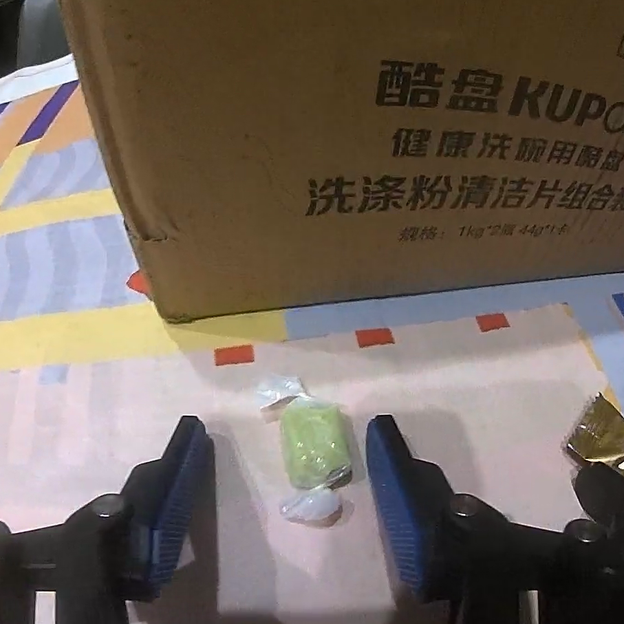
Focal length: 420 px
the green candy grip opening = 2cm
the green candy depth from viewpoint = 12cm
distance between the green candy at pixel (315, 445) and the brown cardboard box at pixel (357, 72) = 10cm
